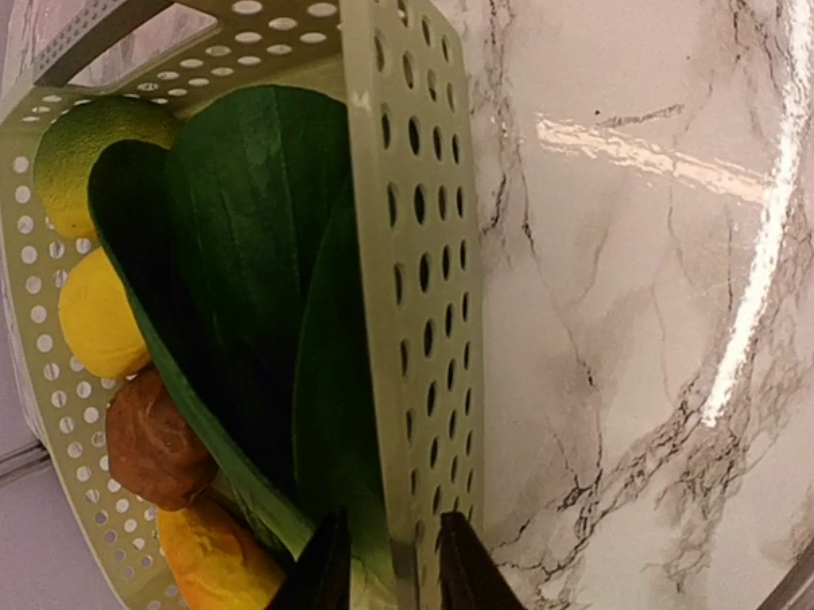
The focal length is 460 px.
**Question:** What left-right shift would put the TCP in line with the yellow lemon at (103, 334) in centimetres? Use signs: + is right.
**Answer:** -12.1

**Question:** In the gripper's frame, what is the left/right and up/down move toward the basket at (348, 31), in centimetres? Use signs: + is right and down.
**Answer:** [-0.9, -10.0]

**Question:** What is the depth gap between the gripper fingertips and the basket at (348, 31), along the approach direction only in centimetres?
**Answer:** 2.1

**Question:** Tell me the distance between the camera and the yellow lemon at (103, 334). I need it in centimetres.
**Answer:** 16.3

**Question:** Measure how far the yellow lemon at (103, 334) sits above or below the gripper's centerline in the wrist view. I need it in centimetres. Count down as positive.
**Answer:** -0.5

